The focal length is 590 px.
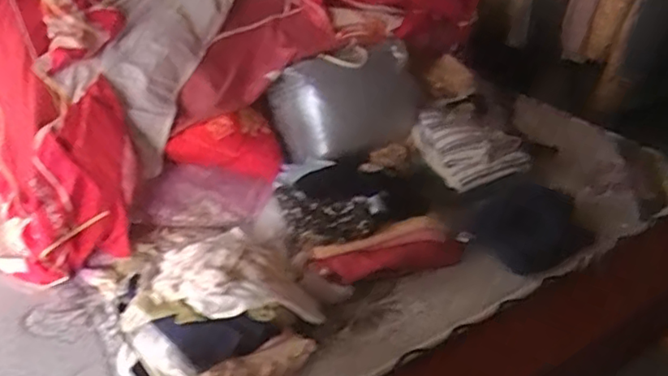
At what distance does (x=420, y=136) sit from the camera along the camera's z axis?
1.52 metres

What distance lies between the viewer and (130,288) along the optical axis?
1.21 metres

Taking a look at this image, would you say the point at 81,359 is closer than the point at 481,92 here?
Yes

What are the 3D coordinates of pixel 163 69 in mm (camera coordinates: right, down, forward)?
(-401, -279, 1388)

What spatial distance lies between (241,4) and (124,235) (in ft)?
2.21

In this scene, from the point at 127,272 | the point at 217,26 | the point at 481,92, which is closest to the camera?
the point at 127,272

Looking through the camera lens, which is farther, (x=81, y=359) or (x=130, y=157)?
(x=130, y=157)

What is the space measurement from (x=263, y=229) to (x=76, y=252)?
1.298 feet

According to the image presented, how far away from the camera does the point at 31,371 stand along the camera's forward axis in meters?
1.15

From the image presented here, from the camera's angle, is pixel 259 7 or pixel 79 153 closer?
pixel 79 153

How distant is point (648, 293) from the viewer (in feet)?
4.31

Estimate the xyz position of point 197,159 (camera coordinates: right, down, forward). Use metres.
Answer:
(-0.323, -0.067, 1.401)

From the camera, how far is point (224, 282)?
3.613 ft

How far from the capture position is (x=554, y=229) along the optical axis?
136.9cm

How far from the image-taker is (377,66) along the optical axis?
1.47m

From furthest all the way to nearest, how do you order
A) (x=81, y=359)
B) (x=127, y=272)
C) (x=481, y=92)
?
(x=481, y=92)
(x=127, y=272)
(x=81, y=359)

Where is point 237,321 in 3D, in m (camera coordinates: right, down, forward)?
(-0.181, 0.250, 1.113)

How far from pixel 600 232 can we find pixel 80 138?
1223mm

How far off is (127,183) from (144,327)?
353 mm

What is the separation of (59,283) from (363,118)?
0.80 meters

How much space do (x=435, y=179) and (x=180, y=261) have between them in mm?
654

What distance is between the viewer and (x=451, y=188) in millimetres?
1466

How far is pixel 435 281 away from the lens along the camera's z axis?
129.4cm
